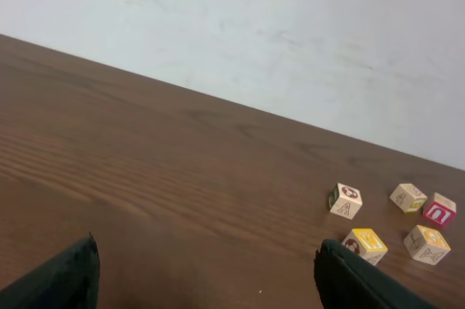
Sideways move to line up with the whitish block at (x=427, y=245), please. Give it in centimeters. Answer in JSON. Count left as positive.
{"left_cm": -25.2}
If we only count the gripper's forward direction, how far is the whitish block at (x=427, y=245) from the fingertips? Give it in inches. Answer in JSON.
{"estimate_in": 7.8}
